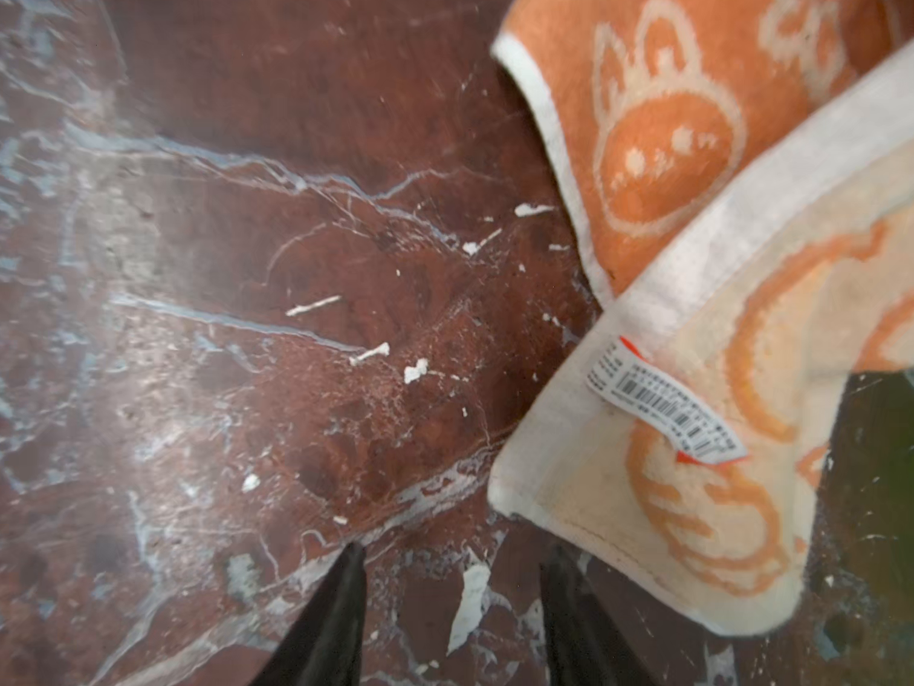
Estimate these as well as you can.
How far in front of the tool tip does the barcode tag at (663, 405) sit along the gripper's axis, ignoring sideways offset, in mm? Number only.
25
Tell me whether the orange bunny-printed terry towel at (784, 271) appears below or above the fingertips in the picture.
above
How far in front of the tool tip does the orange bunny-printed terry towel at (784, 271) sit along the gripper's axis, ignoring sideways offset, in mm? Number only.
26
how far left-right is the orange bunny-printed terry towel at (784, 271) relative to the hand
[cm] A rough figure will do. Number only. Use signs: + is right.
8
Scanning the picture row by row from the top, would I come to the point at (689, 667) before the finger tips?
no
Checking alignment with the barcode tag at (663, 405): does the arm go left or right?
right
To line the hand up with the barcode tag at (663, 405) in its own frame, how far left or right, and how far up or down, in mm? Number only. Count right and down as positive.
[57, -23]
